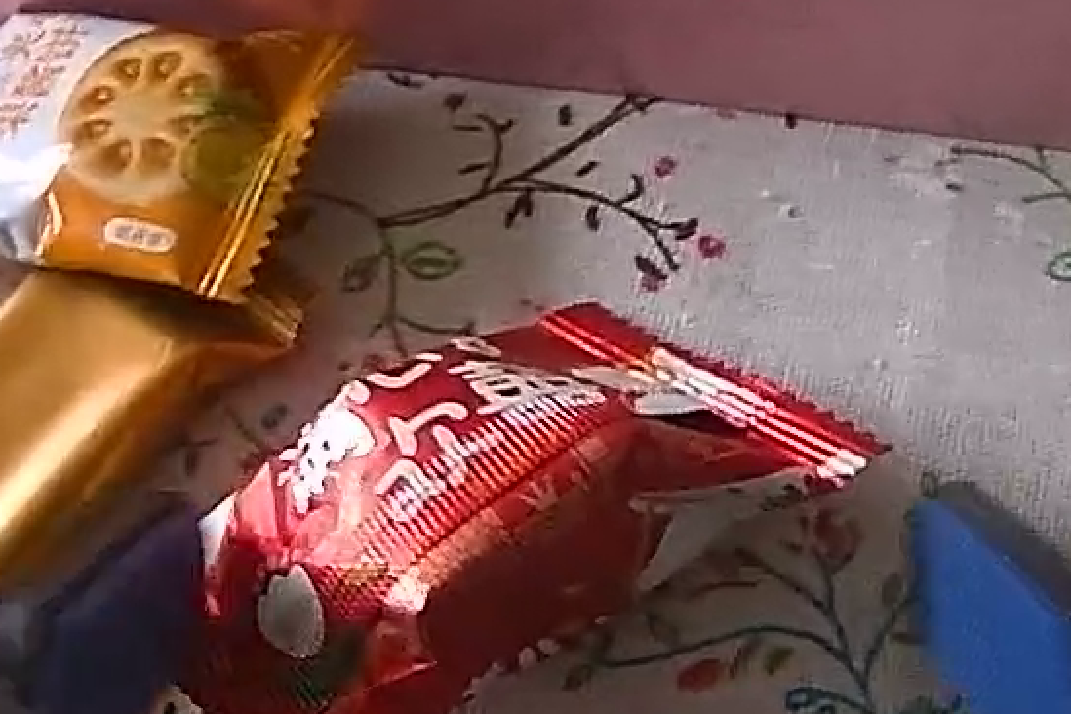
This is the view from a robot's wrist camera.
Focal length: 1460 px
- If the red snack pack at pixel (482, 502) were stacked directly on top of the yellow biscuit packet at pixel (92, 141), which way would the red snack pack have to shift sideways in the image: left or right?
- left
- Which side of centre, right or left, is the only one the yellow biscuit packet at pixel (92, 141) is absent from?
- right
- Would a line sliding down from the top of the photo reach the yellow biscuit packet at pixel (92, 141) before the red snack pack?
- yes
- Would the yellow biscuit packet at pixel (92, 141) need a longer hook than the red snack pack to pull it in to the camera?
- yes
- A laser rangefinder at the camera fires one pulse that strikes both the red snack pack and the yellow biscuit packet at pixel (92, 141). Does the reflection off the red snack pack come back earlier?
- yes
